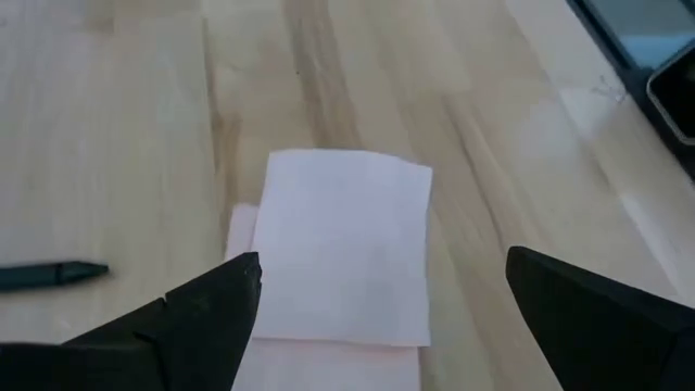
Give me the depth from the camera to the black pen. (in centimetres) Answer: 13.1
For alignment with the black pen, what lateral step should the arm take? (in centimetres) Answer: left by 11.6
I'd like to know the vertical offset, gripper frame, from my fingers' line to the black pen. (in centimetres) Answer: down by 1.5
